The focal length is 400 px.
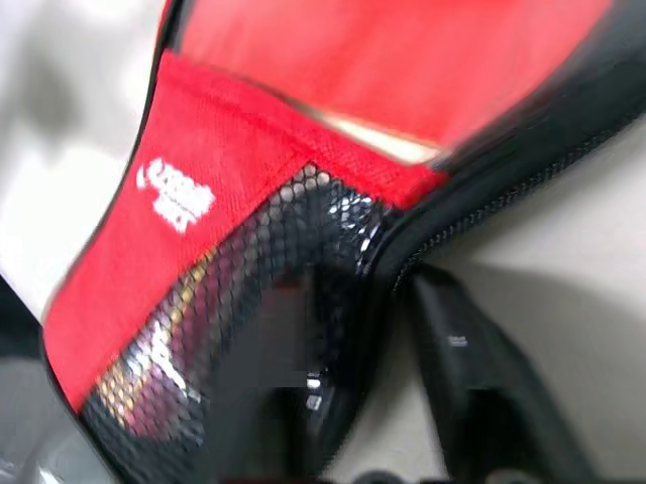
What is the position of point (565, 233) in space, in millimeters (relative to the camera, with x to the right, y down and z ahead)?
(57, -2, 91)

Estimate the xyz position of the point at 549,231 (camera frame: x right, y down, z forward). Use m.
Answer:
(0.055, -0.002, 0.093)

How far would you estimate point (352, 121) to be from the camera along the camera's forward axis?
0.11 metres

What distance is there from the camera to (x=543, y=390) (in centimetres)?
6.4

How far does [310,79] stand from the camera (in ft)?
0.40

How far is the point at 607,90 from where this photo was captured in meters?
0.08

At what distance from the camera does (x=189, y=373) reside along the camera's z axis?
0.376ft

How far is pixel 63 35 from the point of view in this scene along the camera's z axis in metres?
0.24

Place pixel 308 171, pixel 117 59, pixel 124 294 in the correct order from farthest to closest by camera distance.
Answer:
pixel 117 59 → pixel 124 294 → pixel 308 171

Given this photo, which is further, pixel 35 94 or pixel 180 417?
pixel 35 94

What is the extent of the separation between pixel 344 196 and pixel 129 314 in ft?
0.27

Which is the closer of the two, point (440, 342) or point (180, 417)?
point (440, 342)

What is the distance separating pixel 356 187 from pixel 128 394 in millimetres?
97

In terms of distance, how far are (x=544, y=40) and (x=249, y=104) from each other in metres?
0.08

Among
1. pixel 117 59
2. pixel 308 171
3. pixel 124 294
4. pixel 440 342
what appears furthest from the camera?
pixel 117 59

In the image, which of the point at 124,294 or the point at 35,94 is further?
the point at 35,94

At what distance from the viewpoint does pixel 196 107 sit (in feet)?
0.42

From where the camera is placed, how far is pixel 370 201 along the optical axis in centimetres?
9.0

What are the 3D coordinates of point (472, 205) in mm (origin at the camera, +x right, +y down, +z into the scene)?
(32, -8, 81)

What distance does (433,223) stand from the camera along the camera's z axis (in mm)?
84

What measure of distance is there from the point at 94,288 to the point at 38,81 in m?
0.18

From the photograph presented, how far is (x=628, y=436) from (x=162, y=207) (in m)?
0.13

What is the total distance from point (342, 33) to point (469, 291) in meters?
0.09
